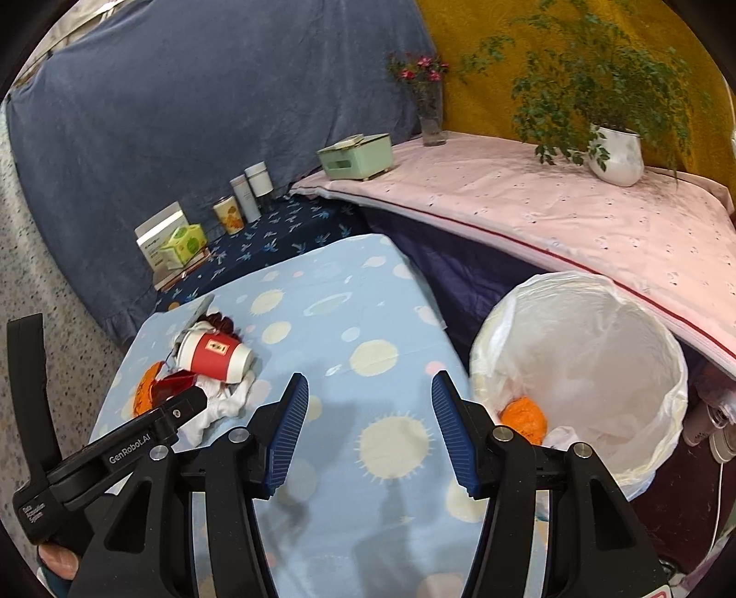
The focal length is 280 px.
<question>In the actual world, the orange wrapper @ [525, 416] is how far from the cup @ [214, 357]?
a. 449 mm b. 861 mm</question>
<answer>a</answer>
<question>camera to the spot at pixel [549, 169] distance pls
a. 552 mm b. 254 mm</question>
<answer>a</answer>
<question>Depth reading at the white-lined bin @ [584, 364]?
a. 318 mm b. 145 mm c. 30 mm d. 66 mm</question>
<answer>a</answer>
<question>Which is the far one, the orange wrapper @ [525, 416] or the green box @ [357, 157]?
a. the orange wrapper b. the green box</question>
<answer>b</answer>
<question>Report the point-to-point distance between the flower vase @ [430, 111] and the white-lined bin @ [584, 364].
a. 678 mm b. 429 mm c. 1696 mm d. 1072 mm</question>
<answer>d</answer>
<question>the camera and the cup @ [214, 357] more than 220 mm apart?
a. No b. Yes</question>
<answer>b</answer>
